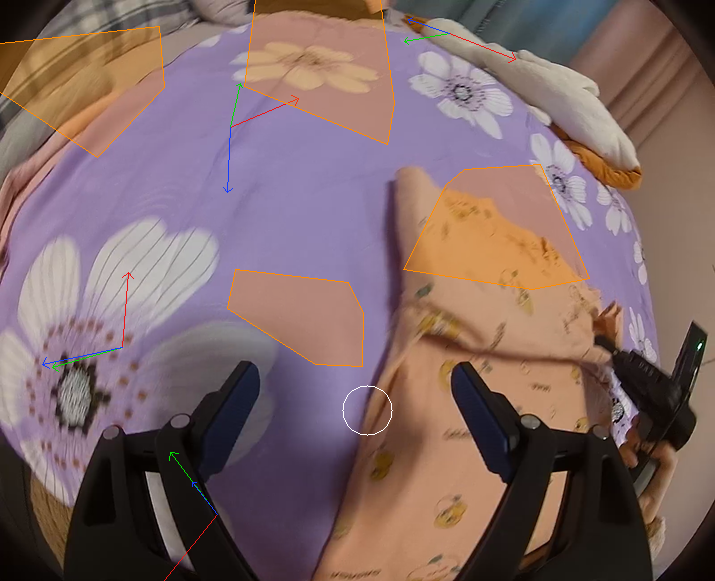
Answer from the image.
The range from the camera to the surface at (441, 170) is twenty-eight centimetres.
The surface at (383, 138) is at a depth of twenty-seven centimetres.
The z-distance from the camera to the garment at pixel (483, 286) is twenty-one centimetres.
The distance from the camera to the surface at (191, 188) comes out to seventeen centimetres.
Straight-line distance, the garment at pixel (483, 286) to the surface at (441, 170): sixteen centimetres.
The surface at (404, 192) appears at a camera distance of twenty centimetres.
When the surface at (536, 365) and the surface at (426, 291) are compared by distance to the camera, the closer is the surface at (426, 291).
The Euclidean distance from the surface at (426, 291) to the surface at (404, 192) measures eight centimetres.
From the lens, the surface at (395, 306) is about eighteen centimetres away.
